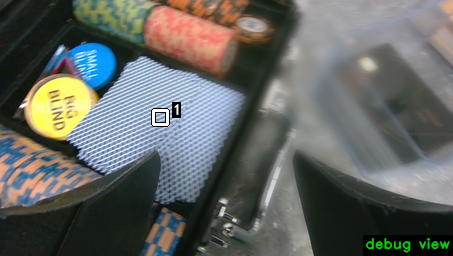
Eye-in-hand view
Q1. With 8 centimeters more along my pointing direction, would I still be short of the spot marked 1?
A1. Nope.

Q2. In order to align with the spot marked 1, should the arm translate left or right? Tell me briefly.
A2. Confirmed: left.

